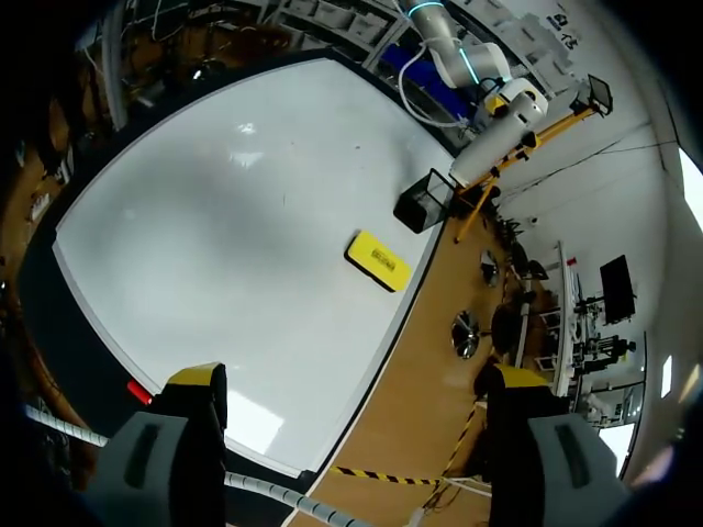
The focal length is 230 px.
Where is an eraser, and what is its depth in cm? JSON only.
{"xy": [379, 260], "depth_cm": 36.3}
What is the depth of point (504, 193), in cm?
216.6
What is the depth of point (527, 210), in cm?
213.5
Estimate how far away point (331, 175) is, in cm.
39.4
